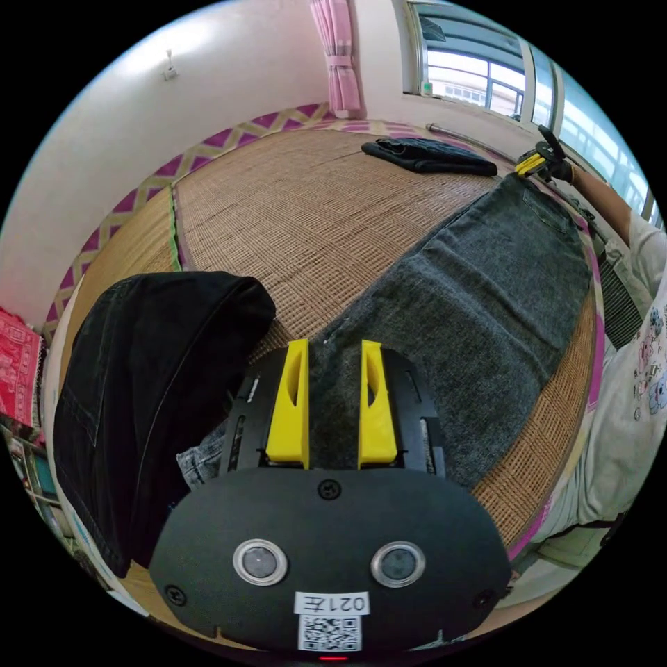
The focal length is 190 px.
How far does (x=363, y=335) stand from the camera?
210 millimetres

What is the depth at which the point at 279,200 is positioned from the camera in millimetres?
382

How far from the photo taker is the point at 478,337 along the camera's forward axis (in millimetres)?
194

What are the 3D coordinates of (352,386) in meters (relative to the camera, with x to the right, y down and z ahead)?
(0.015, 0.046, 0.186)

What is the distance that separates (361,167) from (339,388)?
23.48 inches

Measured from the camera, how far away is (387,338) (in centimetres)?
20.7

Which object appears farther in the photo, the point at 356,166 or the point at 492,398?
the point at 356,166

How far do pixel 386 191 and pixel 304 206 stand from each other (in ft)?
0.599

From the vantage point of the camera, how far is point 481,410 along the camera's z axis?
0.158 meters

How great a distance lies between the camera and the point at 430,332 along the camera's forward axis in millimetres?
204

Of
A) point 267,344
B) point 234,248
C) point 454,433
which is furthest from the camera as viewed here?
point 234,248

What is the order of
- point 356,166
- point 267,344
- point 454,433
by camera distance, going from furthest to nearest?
point 356,166
point 267,344
point 454,433

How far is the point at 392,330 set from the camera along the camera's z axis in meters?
0.210

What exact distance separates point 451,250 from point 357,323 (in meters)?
0.200

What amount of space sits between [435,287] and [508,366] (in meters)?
0.133

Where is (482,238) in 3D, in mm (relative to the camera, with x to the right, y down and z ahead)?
(260, -180, 266)

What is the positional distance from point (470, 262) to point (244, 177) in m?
0.811

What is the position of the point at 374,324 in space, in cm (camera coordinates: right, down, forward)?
(4.2, -1.7, 21.5)

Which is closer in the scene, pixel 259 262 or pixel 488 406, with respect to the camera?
pixel 488 406

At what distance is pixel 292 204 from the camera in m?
0.362

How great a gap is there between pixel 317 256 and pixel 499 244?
0.328m

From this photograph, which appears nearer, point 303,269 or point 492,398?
point 492,398

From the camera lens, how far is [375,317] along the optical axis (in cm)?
21.8
